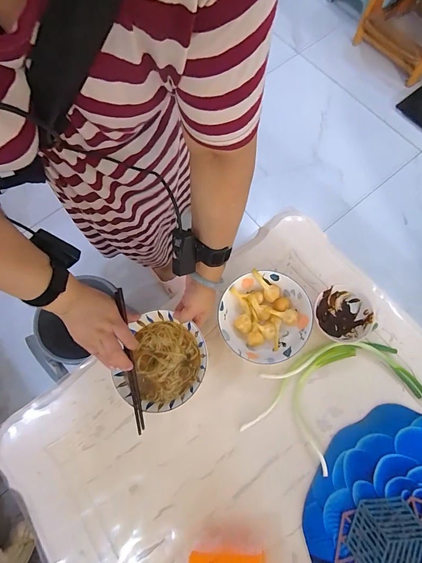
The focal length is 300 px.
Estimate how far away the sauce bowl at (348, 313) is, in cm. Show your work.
Edge pixels: (314, 313), (374, 313)
Actual size ≈ 11.7 cm
Size in pixels = 374 - 314 = 60 px
Depth = focal length · actual size / size in pixels = 300 · 11.7 / 60 = 58.5 cm
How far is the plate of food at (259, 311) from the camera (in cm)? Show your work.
Edge pixels: (217, 317), (313, 317)
Actual size ≈ 18.7 cm
Size in pixels = 313 - 217 = 96 px
Depth = focal length · actual size / size in pixels = 300 · 18.7 / 96 = 58.4 cm
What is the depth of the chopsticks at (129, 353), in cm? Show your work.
Edge pixels: (117, 288), (141, 431)
Actual size ≈ 24.9 cm
Size in pixels = √((141 - 117)² + (431 - 288)²) = 145 px
Depth = focal length · actual size / size in pixels = 300 · 24.9 / 145 = 51.5 cm
